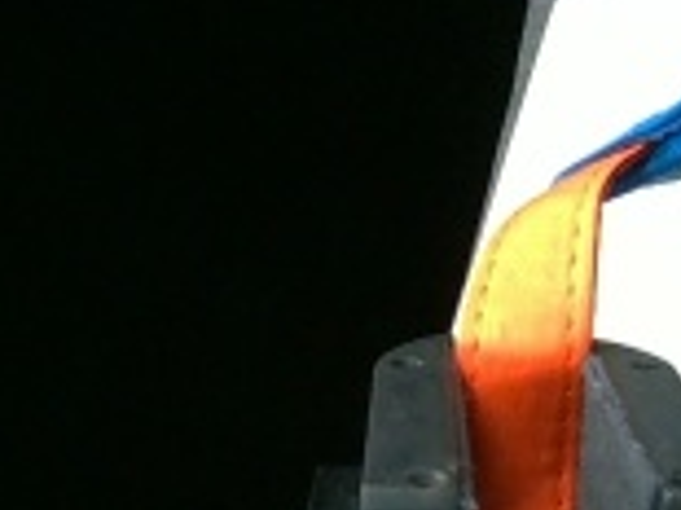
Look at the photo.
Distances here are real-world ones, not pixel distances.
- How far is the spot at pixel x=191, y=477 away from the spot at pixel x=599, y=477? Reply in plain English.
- Straight-line distance, the spot at pixel x=191, y=477 to the spot at pixel x=599, y=477: 1.25 m.
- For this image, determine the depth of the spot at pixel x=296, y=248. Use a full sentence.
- The camera sees the spot at pixel x=296, y=248 at a depth of 1.36 m.
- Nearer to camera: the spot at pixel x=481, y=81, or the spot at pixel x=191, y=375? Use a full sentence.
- Of the spot at pixel x=481, y=81 and the spot at pixel x=191, y=375, the camera is closer to the spot at pixel x=191, y=375.
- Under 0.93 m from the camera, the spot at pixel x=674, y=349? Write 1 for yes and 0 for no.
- 1
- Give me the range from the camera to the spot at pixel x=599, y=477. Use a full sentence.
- Measured from the camera, the spot at pixel x=599, y=477 is 0.09 m away.
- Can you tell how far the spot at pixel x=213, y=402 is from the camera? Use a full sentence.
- From where the picture was taken, the spot at pixel x=213, y=402 is about 1.30 m away.
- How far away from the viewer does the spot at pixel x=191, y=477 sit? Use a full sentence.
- In this image, the depth of the spot at pixel x=191, y=477 is roughly 1.29 m.
